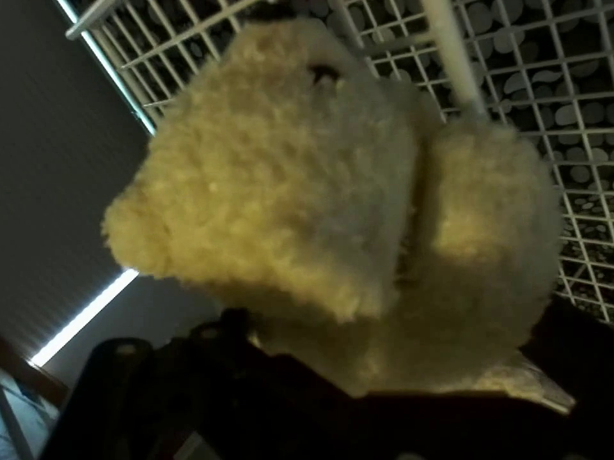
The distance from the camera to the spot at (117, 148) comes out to 121.4 centimetres.
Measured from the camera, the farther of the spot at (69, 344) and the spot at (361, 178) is the spot at (69, 344).
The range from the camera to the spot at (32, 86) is 105.5 centimetres.
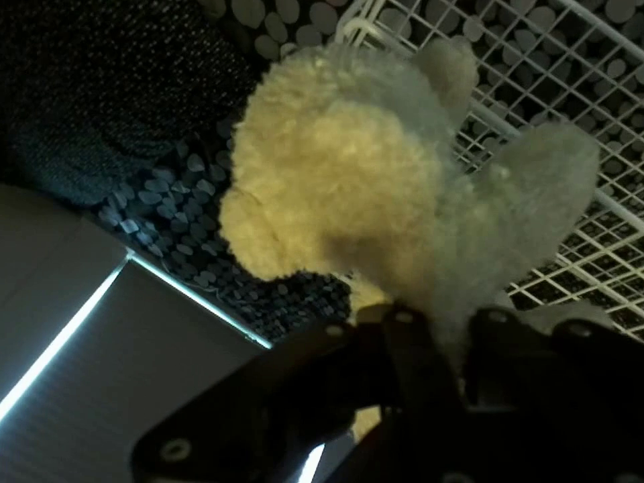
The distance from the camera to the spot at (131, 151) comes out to 83.7 centimetres.
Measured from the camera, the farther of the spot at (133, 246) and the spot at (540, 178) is the spot at (133, 246).
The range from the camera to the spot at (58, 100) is 76.3 centimetres.
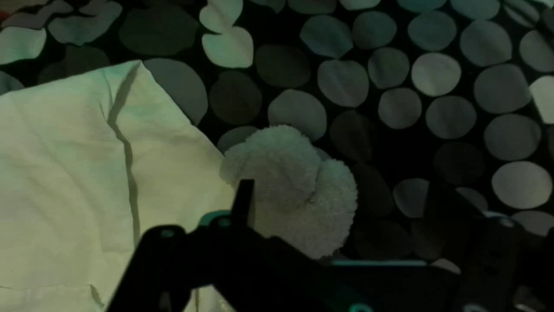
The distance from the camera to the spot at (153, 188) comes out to 29.6 centimetres.
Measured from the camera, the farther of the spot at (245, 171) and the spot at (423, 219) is the spot at (423, 219).
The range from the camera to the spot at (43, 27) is 31.2 centimetres.
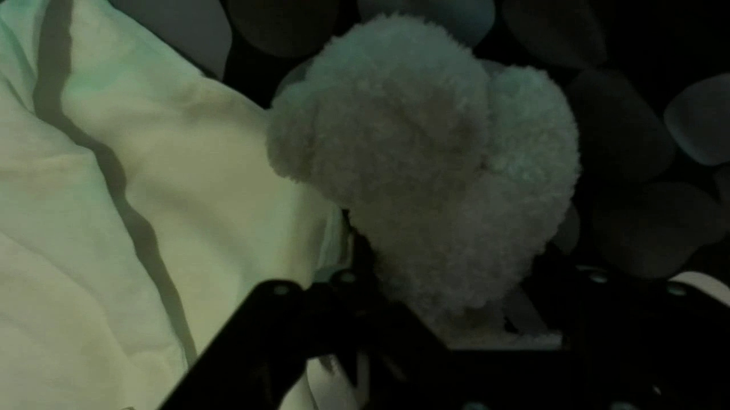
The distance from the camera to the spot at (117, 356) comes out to 20.6 centimetres.
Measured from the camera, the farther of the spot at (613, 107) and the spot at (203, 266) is the spot at (203, 266).
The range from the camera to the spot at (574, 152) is 13.6 centimetres.
